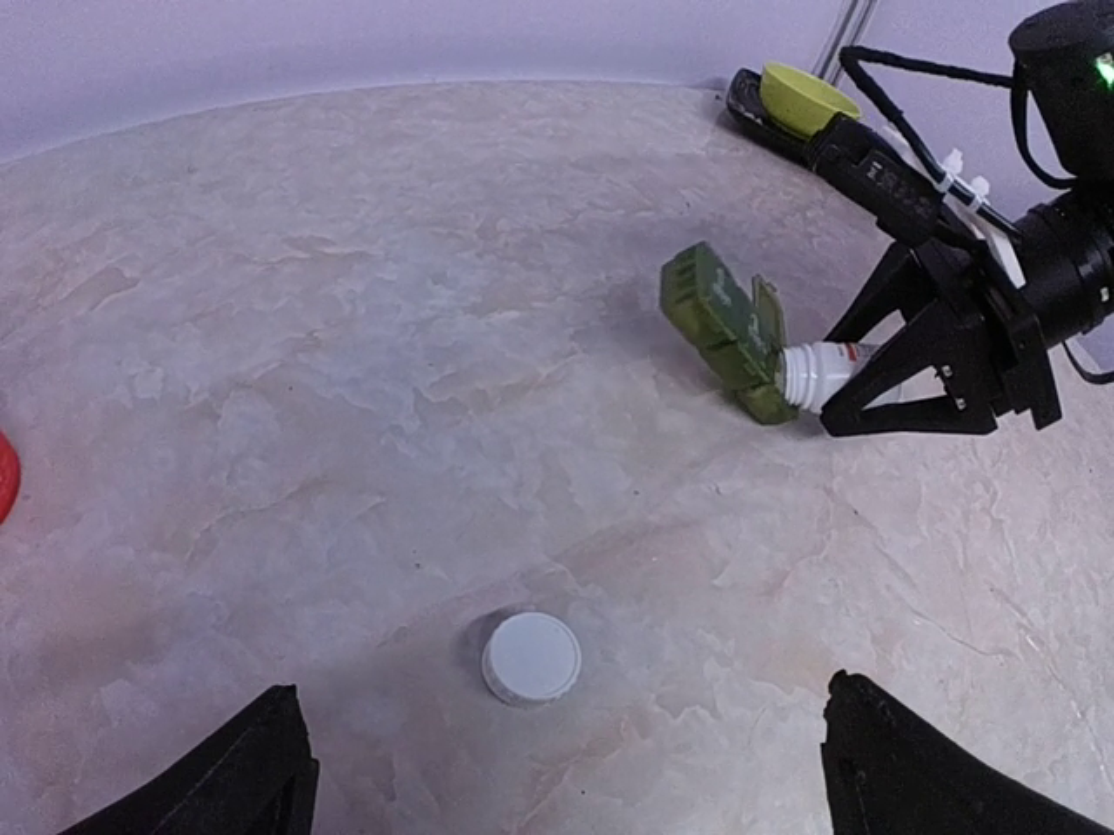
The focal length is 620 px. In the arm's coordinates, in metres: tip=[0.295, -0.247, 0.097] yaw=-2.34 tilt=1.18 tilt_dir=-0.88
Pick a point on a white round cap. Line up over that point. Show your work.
White round cap: pixel (531, 656)
Spot straight below the gripper: (492, 781)
Error right in the picture: about 0.011 m
Error up in the picture: about 0.038 m
Picture right, in the arm's axes = (cos(yaw), sin(yaw)) = (cos(-2.34), sin(-2.34)) = (-0.696, -0.718)
Picture up, in the arm's axes = (-sin(yaw), cos(yaw)) = (0.718, -0.696)
Move = error right * picture right + error up * picture up = 0.011 * (-0.696, -0.718) + 0.038 * (0.718, -0.696) = (0.020, -0.034) m
New position = tip + move = (0.295, -0.247) + (0.020, -0.034) = (0.315, -0.281) m
Length of the move = sqrt(0.020^2 + (-0.034)^2) = 0.039 m
Lined up to begin with (within 0.02 m)? 0.039 >= 0.02, so no
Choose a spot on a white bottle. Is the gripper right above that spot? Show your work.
White bottle: pixel (818, 369)
Spot straight below the gripper: (492, 781)
Error right in the picture: about 0.131 m
Error up in the picture: about 0.156 m
Picture right, in the arm's axes = (cos(yaw), sin(yaw)) = (cos(-2.34), sin(-2.34)) = (-0.696, -0.718)
Picture up, in the arm's axes = (-sin(yaw), cos(yaw)) = (0.718, -0.696)
Move = error right * picture right + error up * picture up = 0.131 * (-0.696, -0.718) + 0.156 * (0.718, -0.696) = (0.021, -0.203) m
New position = tip + move = (0.295, -0.247) + (0.021, -0.203) = (0.316, -0.450) m
Length of the move = sqrt(0.021^2 + (-0.203)^2) = 0.204 m
Lined up (within 0.02 m)? 0.204 >= 0.02, so no
